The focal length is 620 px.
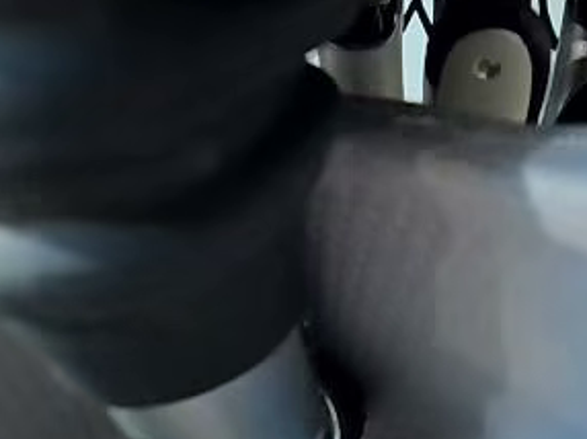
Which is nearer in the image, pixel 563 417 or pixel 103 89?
pixel 103 89

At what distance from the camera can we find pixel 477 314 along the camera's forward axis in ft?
0.26

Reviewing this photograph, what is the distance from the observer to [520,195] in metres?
0.07

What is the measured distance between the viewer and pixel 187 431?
0.07 m

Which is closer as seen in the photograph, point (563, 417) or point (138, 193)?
point (138, 193)

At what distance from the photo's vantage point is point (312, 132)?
6.2 cm

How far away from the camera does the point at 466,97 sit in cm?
10.6

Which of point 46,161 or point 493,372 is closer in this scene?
point 46,161

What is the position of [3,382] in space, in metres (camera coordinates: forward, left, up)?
(0.070, 0.028, -0.016)

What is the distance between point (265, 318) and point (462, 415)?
36 mm

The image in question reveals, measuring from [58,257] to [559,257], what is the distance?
54 mm

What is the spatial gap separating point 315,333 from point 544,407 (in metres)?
0.03

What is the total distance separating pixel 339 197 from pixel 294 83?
0.068 ft

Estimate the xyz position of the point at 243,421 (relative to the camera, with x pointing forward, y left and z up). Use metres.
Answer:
(0.073, 0.005, -0.023)

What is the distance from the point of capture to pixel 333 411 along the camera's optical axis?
86mm

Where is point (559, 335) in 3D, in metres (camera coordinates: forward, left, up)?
(0.075, -0.034, -0.015)

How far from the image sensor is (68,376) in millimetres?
67

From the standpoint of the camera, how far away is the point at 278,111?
0.06 meters

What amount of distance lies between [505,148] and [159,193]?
0.136 ft

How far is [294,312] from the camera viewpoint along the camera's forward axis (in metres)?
0.07
